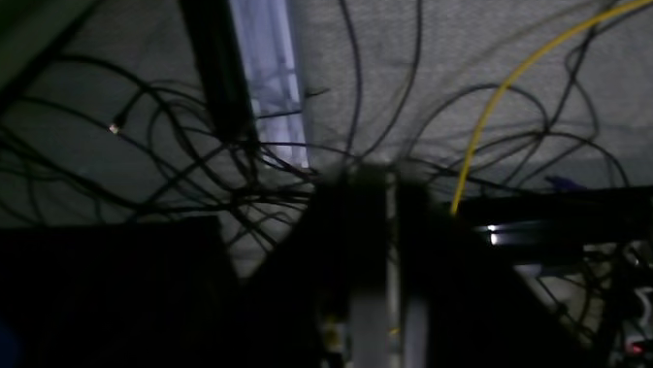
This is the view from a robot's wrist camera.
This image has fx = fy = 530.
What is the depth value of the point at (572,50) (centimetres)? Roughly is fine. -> Estimated at 62 centimetres.
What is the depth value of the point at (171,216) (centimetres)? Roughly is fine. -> Estimated at 81 centimetres.
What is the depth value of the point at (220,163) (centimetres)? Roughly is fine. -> Estimated at 74 centimetres.
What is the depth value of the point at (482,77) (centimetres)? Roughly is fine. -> Estimated at 65 centimetres.
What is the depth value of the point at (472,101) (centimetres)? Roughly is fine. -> Estimated at 67 centimetres.
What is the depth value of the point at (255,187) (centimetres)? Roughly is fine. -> Estimated at 75 centimetres.
